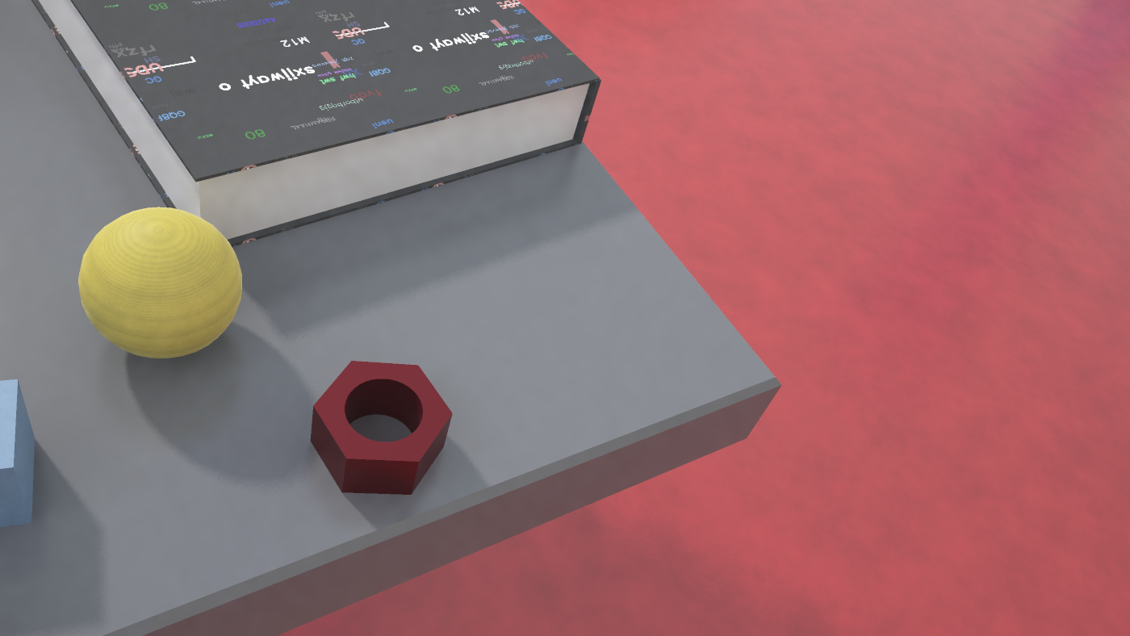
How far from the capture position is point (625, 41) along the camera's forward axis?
1.659 meters

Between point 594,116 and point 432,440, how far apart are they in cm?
133.1

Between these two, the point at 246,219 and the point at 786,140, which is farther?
the point at 786,140

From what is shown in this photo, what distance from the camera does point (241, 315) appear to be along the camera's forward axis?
0.229 metres

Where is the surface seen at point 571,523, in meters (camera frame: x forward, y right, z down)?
(0.993, 0.006, 0.214)

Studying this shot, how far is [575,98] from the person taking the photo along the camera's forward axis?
292 millimetres

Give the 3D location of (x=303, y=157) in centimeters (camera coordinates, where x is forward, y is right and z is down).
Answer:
(23.9, -6.6, -4.0)

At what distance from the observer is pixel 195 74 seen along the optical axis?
0.802ft

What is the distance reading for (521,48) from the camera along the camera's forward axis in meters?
0.289

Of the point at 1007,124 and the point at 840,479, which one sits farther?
the point at 1007,124

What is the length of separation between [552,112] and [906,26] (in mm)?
1901

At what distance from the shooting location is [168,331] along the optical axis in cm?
19.8

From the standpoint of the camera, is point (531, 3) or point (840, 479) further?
point (531, 3)

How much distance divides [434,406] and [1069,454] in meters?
1.249

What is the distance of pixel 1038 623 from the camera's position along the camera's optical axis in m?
1.052

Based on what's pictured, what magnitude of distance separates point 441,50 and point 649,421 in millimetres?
125

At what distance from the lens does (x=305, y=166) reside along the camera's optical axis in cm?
24.2
